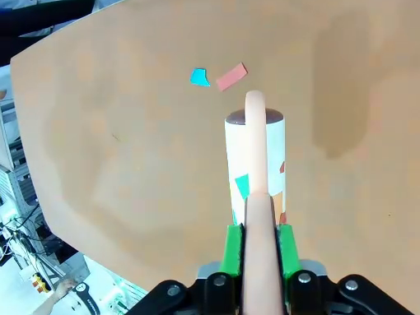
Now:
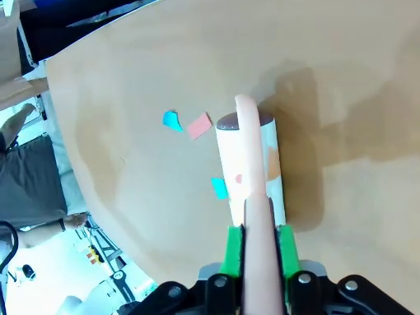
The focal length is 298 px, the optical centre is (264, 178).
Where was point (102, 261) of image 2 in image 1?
[49, 288]
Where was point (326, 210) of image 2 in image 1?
[354, 125]
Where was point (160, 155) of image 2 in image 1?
[173, 118]
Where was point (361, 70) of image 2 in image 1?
[380, 22]
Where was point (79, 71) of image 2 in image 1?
[66, 56]
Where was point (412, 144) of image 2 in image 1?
[415, 65]
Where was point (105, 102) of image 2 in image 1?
[100, 80]
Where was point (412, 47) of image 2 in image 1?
[412, 8]
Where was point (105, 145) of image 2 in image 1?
[89, 129]
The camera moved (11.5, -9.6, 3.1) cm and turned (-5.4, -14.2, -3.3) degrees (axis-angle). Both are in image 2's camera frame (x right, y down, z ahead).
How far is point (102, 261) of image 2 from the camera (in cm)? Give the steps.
In image 1: (49, 288)
Lens distortion: too large to triangulate
Depth ≈ 190.5 cm
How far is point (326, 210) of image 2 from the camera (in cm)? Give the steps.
In image 1: (354, 125)
Lens distortion: small
With the camera's turn undone = (354, 125) rotated by (5.4, 14.2, 3.3) degrees = (451, 95)
Disparity in x = 451 - 326 = 125 px
Pixels from centre = 451 - 264 = 187 px
Depth = (focal length * move right - pixels from centre * move ahead) / disparity = (298 * 11.5 - 187 * 3.1) / 125 = (3427 - 579.7) / 125 = 2847.3 / 125 = 22.8 cm
